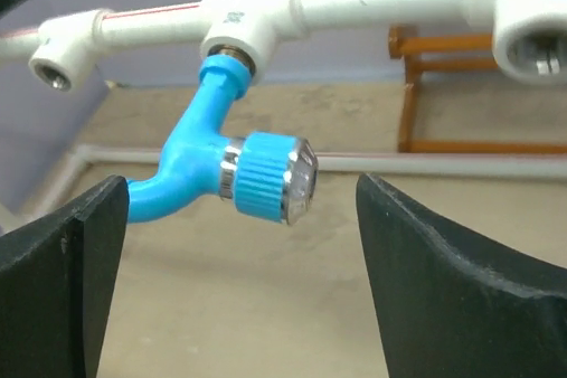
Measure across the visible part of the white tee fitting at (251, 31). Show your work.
True size ≈ 5.0 cm
Edge pixels: (206, 34), (304, 28)
Size in pixels = √((304 − 206)² + (34 − 28)²) = 98 px
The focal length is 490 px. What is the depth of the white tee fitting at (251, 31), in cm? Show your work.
Distance = focal length × true size / size in pixels = 490 × 5.0 / 98 = 25.0 cm
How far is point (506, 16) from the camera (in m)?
0.19
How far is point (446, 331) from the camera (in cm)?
8.3
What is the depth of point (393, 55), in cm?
57.0
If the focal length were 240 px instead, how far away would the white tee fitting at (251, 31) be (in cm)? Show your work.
Distance = focal length × true size / size in pixels = 240 × 5.0 / 98 = 12.2 cm
